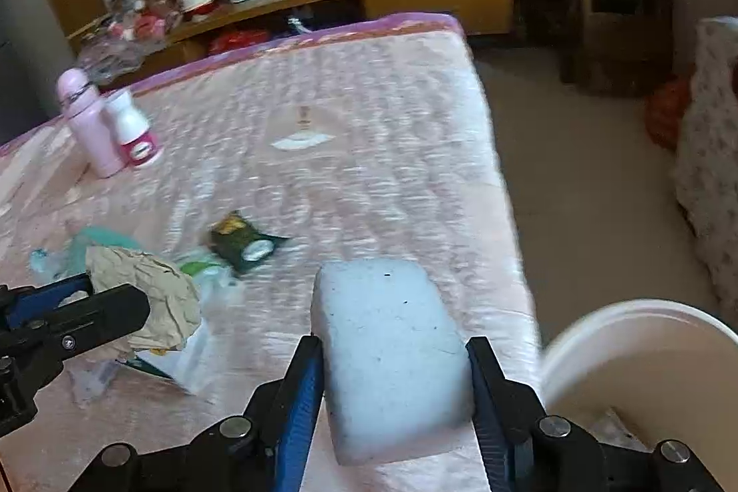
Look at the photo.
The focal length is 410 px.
By my estimate, the white foam block near <397, 366> is 10 centimeters from the camera.
The real-world width of the white foam block near <397, 366> is close to 4 centimeters.
